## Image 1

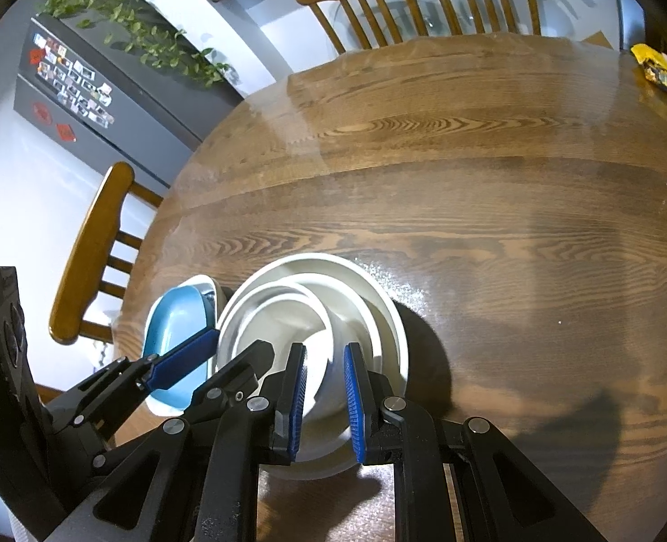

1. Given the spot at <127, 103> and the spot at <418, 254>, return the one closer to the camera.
the spot at <418, 254>
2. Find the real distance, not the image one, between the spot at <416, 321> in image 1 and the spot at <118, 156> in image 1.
1.604 m
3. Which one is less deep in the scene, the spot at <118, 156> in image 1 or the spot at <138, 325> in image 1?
the spot at <138, 325> in image 1
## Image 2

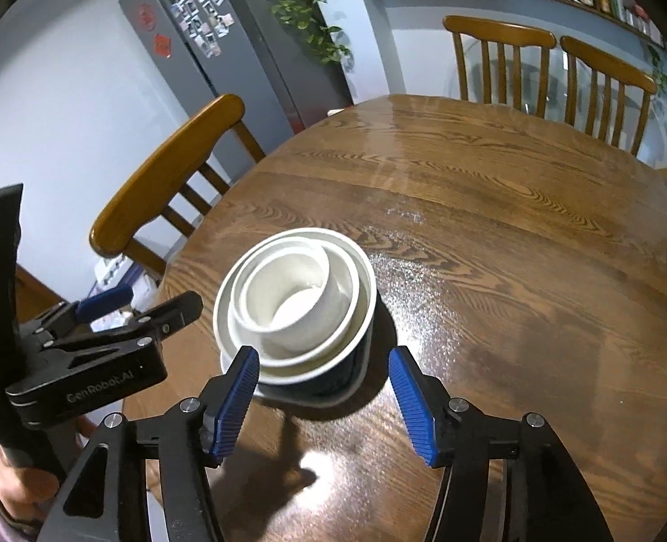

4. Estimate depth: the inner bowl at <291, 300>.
0.253 m
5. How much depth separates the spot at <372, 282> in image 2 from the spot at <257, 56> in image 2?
0.611 m
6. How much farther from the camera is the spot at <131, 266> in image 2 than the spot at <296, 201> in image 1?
0.962 m
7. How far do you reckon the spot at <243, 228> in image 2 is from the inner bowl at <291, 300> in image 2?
0.194 m
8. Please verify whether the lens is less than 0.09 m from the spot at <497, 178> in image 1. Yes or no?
no
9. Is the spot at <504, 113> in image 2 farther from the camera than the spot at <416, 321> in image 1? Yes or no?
yes
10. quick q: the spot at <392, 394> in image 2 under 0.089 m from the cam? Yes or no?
no
